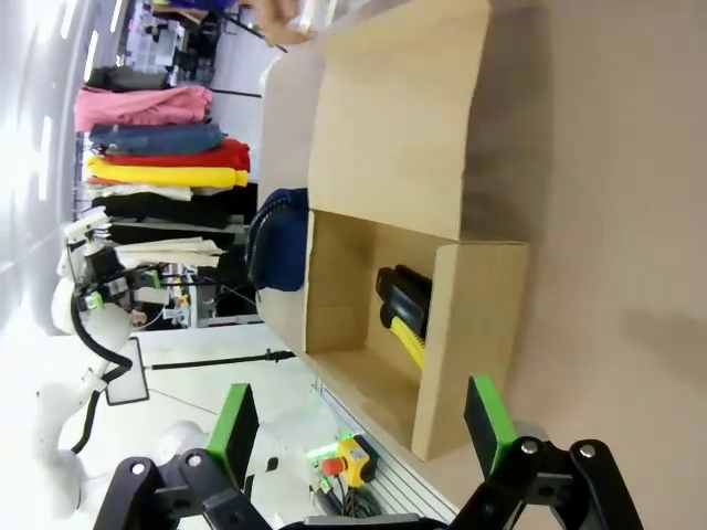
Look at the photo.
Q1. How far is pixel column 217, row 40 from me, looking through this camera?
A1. About 5045 millimetres

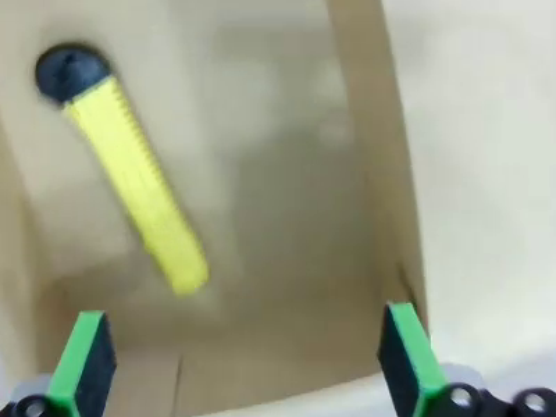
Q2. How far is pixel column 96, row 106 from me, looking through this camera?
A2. About 223 millimetres

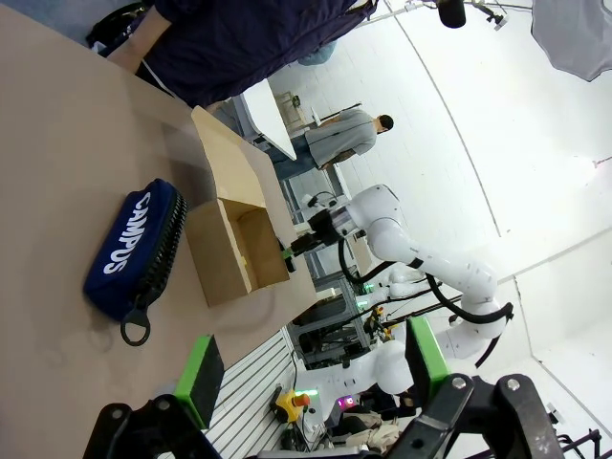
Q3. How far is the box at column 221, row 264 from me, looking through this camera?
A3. About 599 millimetres

